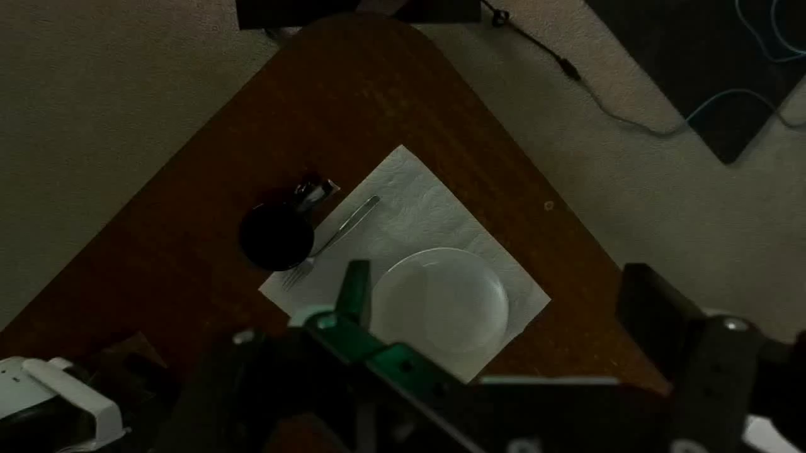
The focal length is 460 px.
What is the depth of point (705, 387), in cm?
8.6
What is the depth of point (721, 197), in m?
1.66
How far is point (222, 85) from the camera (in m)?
1.29
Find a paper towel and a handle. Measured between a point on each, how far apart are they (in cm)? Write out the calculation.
Paper towel: pixel (420, 219), depth ≈ 65.1 cm
Handle: pixel (370, 203), depth ≈ 63.2 cm
Gap across the image ≈ 7.3 cm
Depth gap = 65.1 - 63.2 = 1.9 cm
Distance = √(gap across the image² + depth gap²) = √(7.3² + 1.9²) = 7.5 cm
